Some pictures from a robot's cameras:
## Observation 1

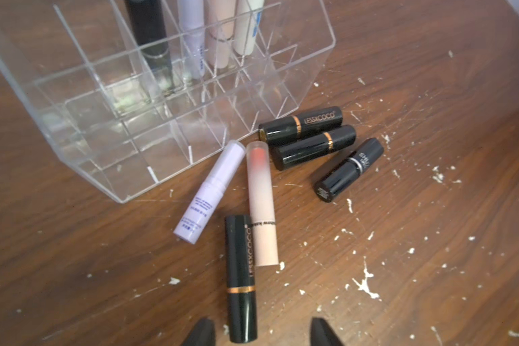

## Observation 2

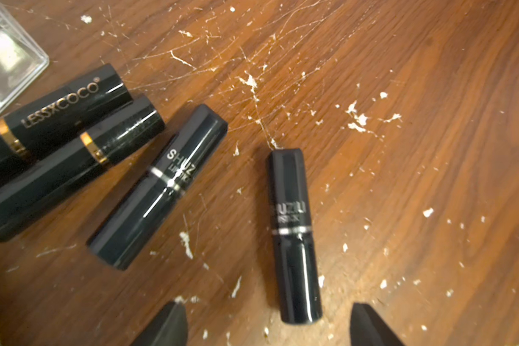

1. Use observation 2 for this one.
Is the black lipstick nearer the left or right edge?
left
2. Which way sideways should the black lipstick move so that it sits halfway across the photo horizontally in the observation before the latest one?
left
